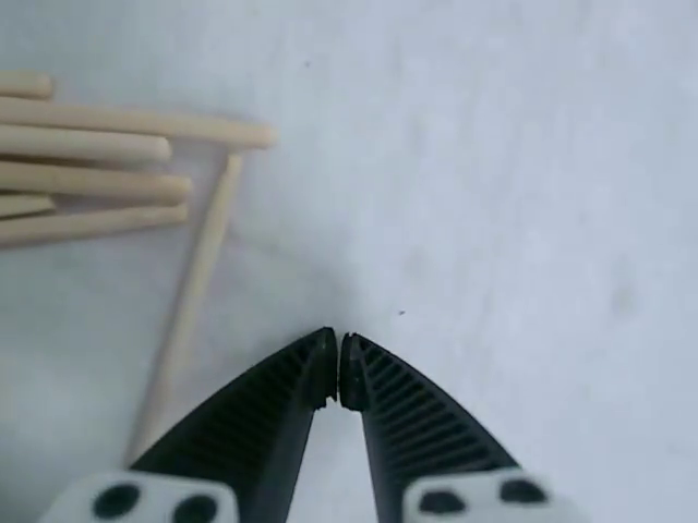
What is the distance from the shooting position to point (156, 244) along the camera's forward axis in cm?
12.7

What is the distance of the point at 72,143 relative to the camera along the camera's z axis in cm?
11.3

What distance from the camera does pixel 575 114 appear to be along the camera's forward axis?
0.475 ft

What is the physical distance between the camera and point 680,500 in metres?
0.174

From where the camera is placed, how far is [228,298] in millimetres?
134

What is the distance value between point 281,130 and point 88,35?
49 mm

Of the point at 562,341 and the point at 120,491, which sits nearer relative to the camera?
the point at 120,491

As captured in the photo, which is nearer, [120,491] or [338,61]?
[120,491]

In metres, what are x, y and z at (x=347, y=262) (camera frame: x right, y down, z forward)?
(-0.003, 0.000, 0.138)

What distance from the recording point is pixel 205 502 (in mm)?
73

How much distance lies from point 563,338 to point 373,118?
0.295 ft

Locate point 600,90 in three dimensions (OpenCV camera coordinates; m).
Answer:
(0.071, -0.050, 0.145)

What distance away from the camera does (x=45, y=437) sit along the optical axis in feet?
0.433

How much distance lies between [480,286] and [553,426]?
2.15 inches

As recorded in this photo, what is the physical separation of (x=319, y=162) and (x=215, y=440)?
0.074 metres

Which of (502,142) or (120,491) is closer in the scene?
(120,491)

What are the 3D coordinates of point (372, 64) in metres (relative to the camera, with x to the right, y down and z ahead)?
(0.003, -0.052, 0.131)

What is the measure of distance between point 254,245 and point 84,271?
43mm

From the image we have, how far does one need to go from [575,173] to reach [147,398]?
0.138 meters

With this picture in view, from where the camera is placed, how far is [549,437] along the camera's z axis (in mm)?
160

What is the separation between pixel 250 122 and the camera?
126mm
